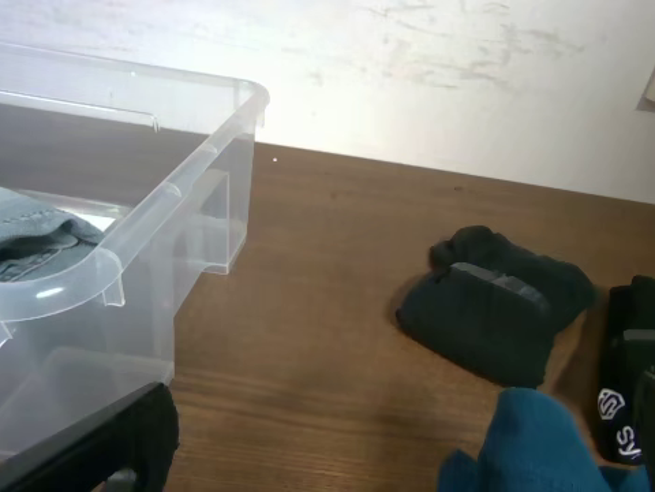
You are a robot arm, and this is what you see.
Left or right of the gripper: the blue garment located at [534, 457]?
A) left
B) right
B
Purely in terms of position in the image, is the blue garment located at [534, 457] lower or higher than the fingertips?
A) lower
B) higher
A
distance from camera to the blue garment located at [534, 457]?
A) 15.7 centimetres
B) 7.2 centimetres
A
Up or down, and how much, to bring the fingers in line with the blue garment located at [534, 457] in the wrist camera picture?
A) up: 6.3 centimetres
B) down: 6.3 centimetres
B
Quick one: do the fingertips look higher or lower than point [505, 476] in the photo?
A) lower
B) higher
B
